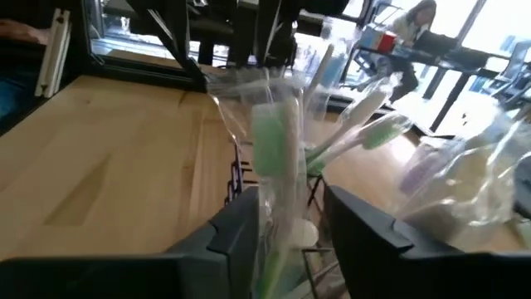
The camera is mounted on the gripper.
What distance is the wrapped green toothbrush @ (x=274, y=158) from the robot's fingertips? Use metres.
0.018
